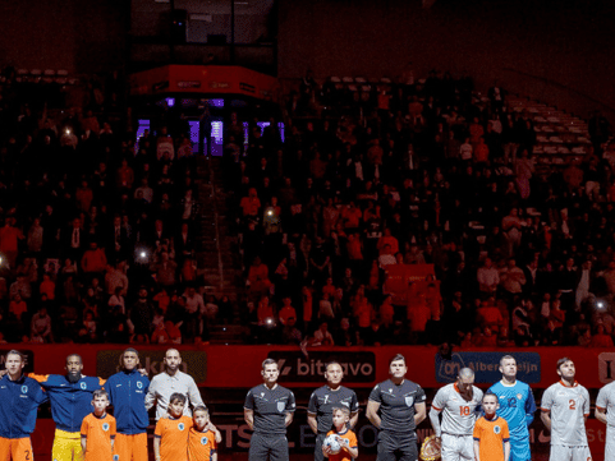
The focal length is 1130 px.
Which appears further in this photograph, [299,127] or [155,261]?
[299,127]

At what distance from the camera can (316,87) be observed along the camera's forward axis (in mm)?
33133

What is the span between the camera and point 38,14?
112 feet

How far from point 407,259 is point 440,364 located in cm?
567

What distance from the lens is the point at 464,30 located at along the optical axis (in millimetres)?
36164

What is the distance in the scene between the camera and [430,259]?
25.6 meters

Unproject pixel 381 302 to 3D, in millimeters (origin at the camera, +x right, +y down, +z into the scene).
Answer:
(1499, 1461, 23188)

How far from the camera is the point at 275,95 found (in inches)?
1340

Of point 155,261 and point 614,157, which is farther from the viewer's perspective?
point 614,157

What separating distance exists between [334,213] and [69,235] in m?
6.06

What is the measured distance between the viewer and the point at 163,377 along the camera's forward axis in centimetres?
1404

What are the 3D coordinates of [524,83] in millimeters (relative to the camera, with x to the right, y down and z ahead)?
(6873, -4674, 36188)

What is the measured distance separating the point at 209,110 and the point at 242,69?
5.41 ft

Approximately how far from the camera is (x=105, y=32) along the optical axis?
34469mm

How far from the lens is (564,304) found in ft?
81.6

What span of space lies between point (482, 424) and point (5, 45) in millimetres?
24525

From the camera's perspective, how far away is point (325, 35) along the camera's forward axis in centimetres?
3553

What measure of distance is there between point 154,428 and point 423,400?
3.36 meters

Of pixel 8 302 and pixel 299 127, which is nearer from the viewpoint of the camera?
pixel 8 302

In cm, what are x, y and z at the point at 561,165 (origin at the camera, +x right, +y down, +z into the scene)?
(704, -182, 3172)

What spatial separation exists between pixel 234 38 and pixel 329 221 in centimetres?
1081
